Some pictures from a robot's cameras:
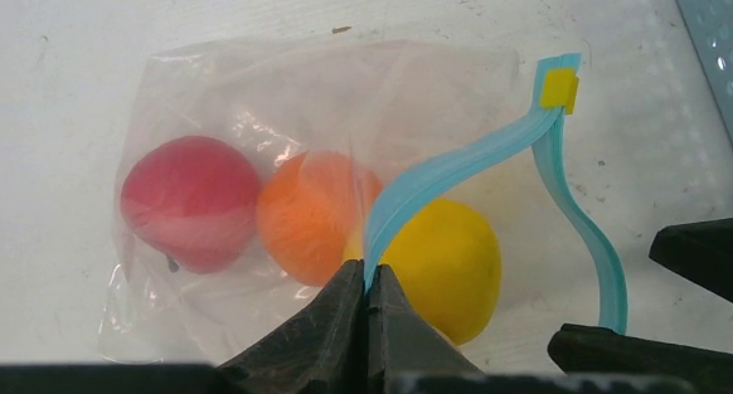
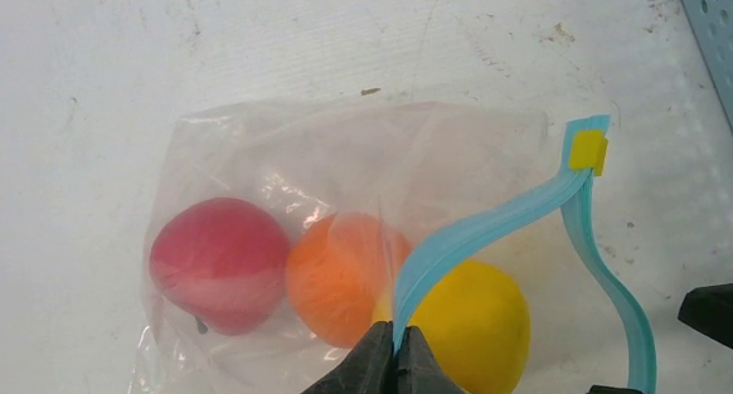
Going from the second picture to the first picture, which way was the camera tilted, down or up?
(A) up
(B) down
(B)
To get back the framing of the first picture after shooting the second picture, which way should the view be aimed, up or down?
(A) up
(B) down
(B)
